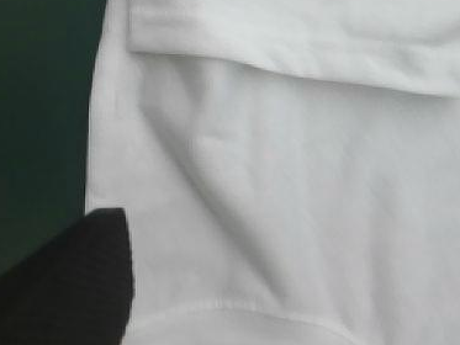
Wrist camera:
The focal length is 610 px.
the collar seen at (263, 341) side relative to gripper (left/right) ... Left
forward distance from the jaw tips along the gripper's axis to the folded-over sleeve seen at (310, 8) ... 20.7 cm
the collar seen at (263, 341) distance to camera ... 28.7 cm
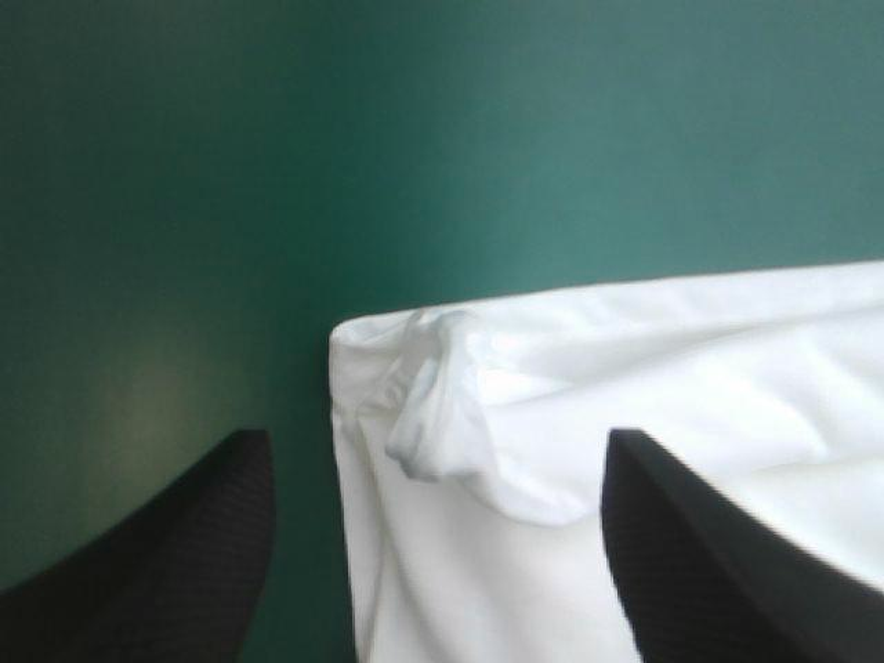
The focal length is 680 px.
the T-shirt seen at (554, 457) side relative to gripper (left/right) ... Right
forward distance from the jaw tips along the gripper's axis to the T-shirt seen at (554, 457) ... 10.3 cm
